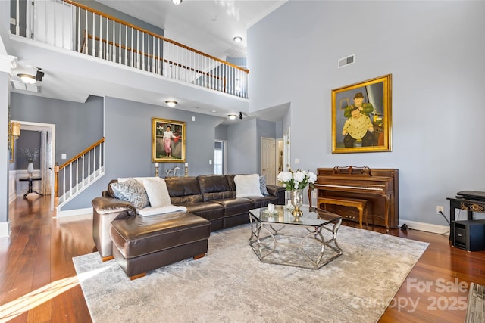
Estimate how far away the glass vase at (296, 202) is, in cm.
281.8
